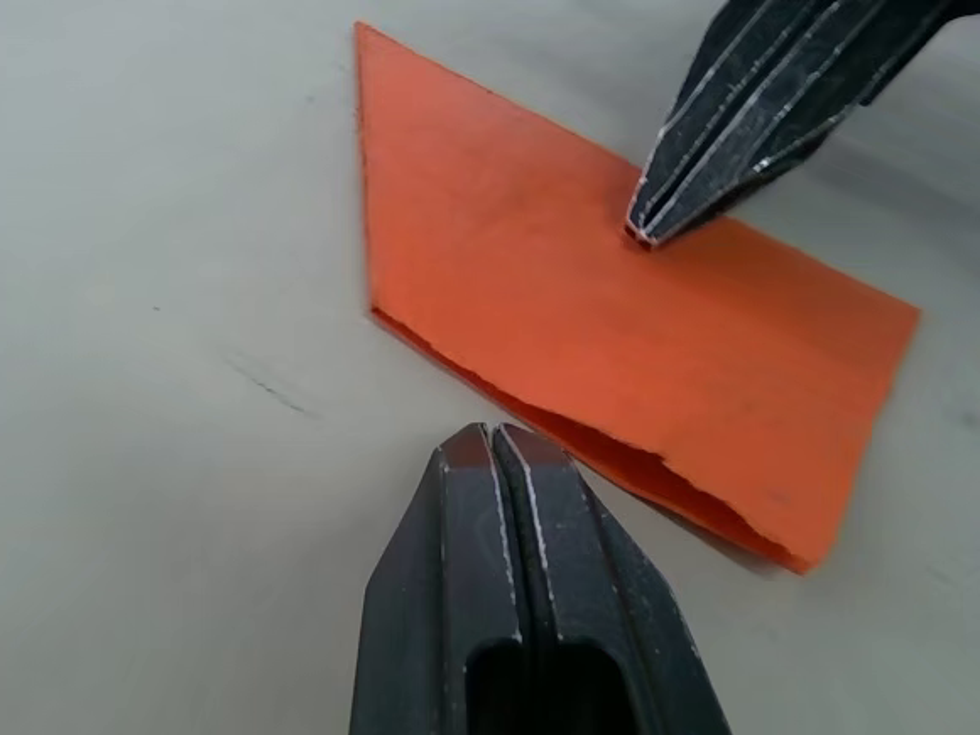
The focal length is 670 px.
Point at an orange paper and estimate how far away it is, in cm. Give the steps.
Position in the image: (715, 370)
Edge pixels: (367, 191), (864, 446)
Size in the image = sqrt((864 - 367)^2 + (446 - 191)^2) = 559 px
Actual size: about 9.7 cm
Depth = focal length * actual size / size in the image = 670 * 9.7 / 559 = 11.6 cm
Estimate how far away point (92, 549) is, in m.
0.090
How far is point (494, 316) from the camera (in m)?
0.113
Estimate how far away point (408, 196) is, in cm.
12.6
